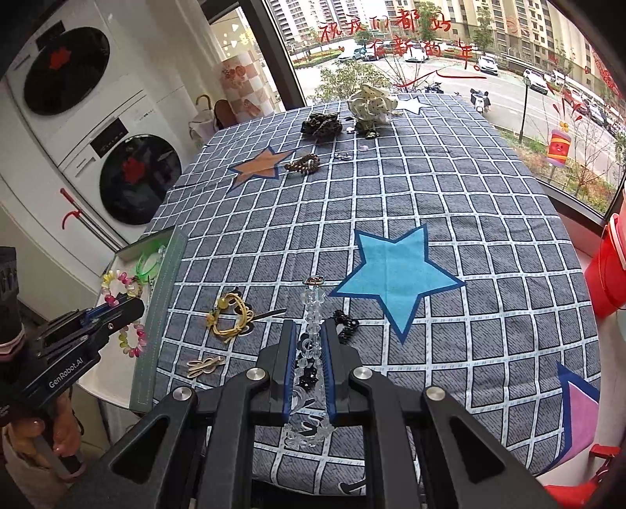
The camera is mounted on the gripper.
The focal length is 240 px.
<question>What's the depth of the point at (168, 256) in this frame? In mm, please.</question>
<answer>320 mm.</answer>
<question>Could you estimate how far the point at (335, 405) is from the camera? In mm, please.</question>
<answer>65 mm.</answer>
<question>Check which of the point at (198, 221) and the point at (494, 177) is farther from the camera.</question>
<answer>The point at (198, 221).</answer>
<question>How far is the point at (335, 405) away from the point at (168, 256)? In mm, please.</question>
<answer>339 mm.</answer>
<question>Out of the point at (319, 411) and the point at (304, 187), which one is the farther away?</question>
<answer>The point at (304, 187).</answer>
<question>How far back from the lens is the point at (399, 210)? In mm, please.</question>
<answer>275 mm.</answer>
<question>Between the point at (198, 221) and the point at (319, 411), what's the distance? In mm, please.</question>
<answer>360 mm.</answer>
